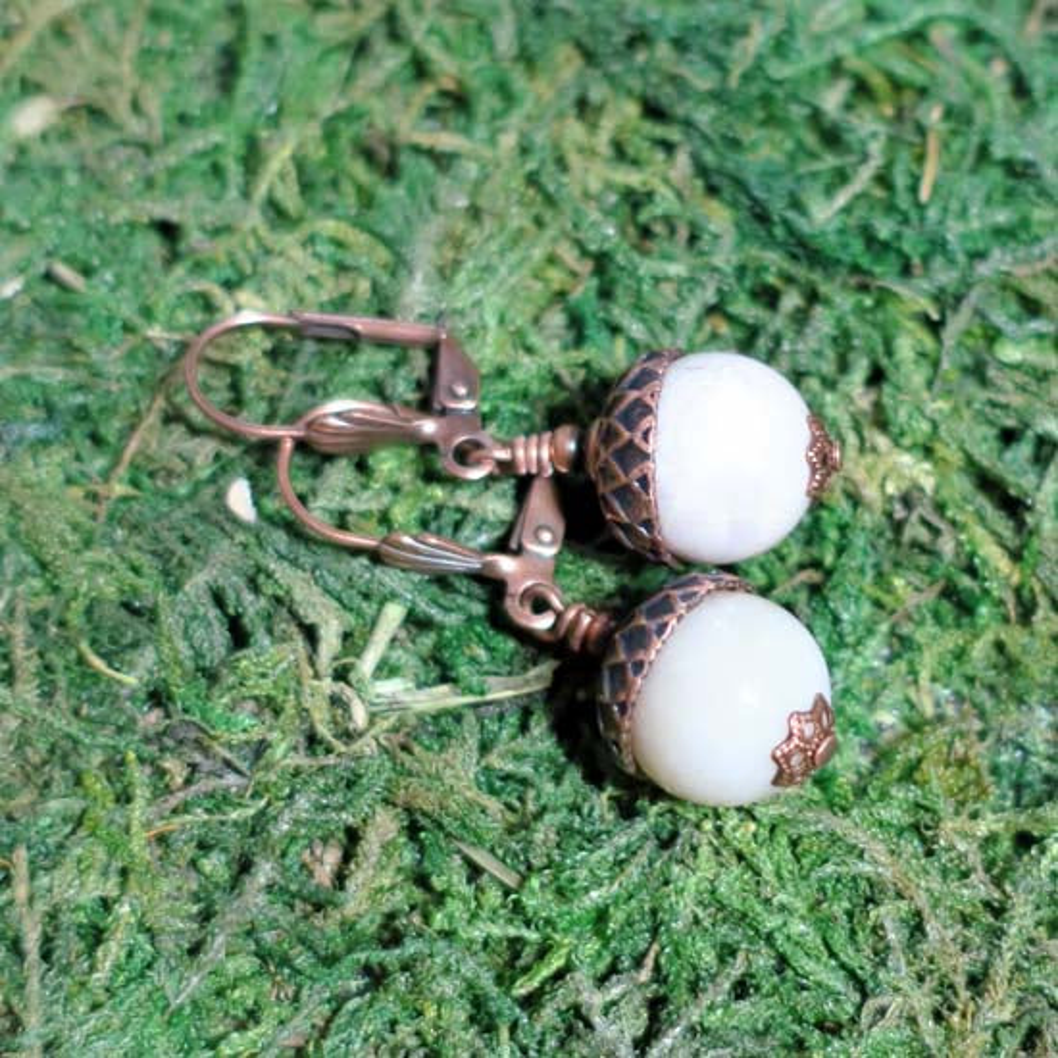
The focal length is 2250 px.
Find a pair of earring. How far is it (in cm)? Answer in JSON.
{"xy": [664, 503], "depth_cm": 12.7}
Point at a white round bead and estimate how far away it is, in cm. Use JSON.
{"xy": [726, 699], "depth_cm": 12.2}
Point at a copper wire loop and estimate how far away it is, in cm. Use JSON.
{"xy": [570, 620], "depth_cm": 12.8}
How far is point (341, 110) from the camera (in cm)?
14.6
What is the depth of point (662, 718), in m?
0.122
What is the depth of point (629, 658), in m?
0.124
